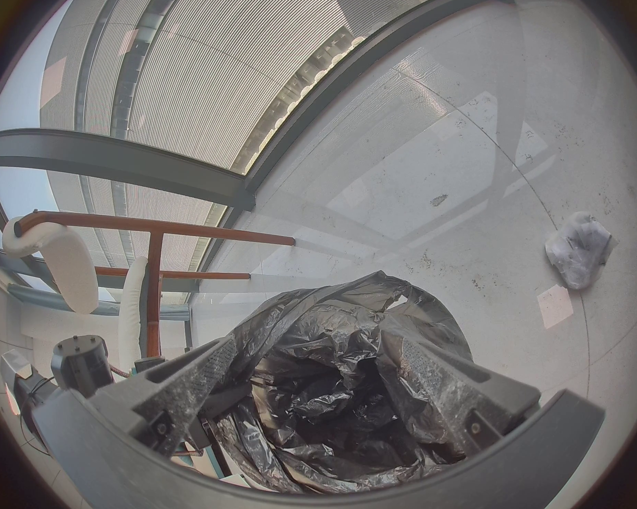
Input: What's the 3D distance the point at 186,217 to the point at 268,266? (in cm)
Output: approximately 68.3 cm
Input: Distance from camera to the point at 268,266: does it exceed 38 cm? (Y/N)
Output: Y
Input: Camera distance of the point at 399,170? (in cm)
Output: approximately 33.9 cm
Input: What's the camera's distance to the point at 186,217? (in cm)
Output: approximately 89.2 cm
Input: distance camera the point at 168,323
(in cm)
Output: approximately 174.3 cm
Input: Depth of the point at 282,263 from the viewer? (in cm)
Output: approximately 60.1 cm
